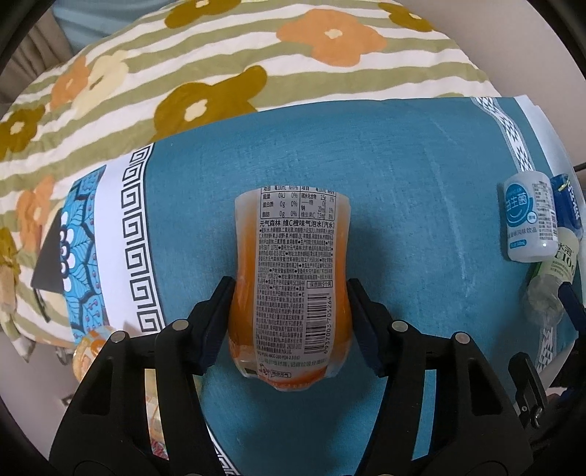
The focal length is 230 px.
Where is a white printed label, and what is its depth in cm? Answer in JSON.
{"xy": [293, 324], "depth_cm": 7.7}
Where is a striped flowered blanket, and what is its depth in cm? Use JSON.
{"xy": [194, 63], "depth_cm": 39.2}
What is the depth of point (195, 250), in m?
0.14
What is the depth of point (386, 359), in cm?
6.3
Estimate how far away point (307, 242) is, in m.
0.09
